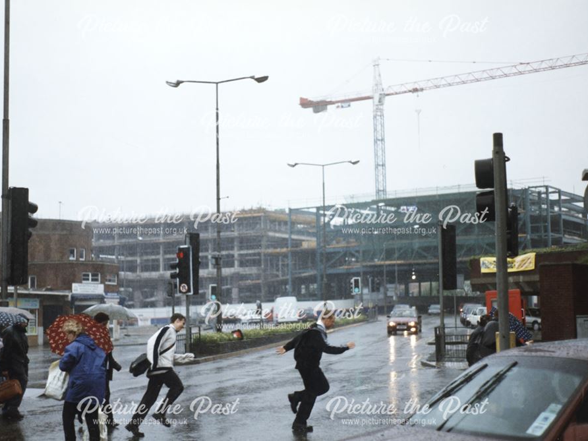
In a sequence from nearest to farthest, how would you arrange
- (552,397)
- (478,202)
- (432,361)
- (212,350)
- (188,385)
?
(552,397), (478,202), (188,385), (432,361), (212,350)

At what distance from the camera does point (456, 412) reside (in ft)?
17.5

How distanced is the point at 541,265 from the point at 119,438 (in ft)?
42.4

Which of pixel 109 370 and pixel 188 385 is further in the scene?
pixel 188 385

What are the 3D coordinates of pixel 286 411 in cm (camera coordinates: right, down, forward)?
(-14, 341, 1360)

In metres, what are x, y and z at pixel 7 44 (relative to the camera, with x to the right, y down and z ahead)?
(-6.37, -3.92, 16.88)

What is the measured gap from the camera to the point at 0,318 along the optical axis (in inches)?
536

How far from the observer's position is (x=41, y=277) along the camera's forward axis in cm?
6732

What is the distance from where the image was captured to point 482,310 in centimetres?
4547

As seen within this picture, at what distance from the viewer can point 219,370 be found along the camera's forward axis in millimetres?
23657

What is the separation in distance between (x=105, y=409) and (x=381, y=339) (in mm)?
28721

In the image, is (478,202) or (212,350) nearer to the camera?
(478,202)

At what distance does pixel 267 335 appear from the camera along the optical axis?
121ft

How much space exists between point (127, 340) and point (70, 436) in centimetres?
4084

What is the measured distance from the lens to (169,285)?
121ft

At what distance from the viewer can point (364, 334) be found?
1738 inches

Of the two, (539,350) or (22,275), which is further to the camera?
(22,275)

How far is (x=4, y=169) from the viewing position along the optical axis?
51.7 ft

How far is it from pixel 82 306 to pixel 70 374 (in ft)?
173

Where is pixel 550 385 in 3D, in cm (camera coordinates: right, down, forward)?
(168, 108, 502)

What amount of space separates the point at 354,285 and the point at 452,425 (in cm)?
4805

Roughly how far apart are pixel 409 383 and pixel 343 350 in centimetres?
697

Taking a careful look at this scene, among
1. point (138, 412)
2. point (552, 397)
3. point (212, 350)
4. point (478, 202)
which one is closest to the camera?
point (552, 397)
